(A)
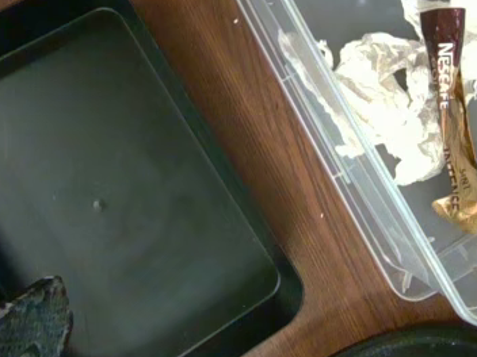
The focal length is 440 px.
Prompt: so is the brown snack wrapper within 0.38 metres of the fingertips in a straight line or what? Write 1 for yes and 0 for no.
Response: 1

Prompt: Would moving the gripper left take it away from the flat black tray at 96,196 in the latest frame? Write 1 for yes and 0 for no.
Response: 0

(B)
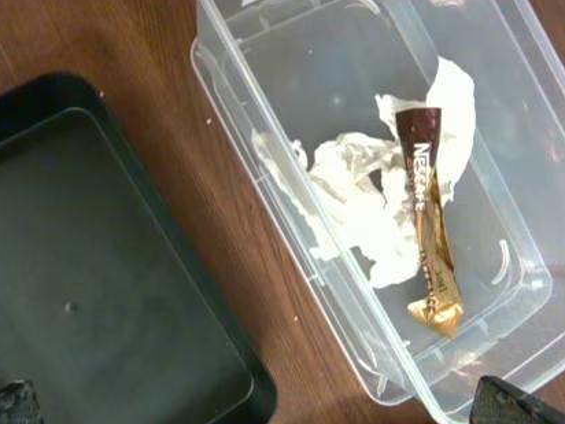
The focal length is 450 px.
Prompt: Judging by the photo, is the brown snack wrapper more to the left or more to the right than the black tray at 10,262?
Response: right

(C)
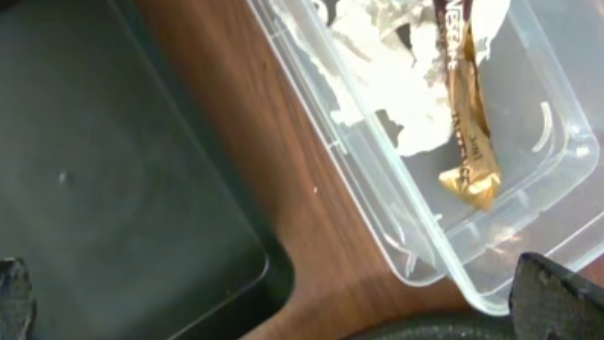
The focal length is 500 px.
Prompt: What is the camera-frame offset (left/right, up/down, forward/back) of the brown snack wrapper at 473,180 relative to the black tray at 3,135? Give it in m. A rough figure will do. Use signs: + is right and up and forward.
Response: 0.31, -0.03, 0.03

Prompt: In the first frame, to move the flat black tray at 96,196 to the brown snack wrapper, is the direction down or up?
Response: up

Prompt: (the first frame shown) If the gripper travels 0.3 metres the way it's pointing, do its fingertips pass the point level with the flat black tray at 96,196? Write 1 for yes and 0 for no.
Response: 1

